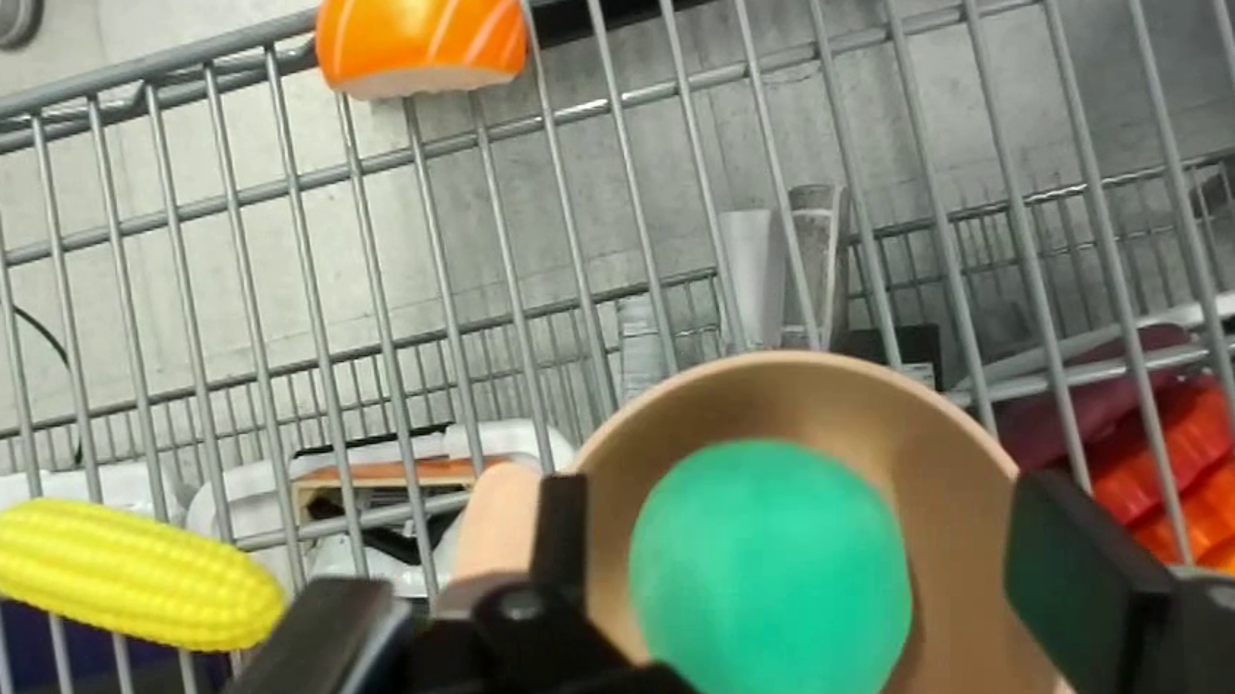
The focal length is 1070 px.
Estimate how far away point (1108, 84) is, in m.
0.982
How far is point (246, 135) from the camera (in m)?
1.128
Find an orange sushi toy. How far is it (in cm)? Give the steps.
Location: (424, 27)
Opposite edges: (314, 40), (529, 17)
Span in the image = √((529 − 314)² + (40 − 17)²) = 216 px
True span ≈ 5.9 cm
Distance from the camera = focal length × true span / span in the image = 1070 × 5.9 / 216 = 29.2 cm
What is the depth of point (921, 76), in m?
1.010
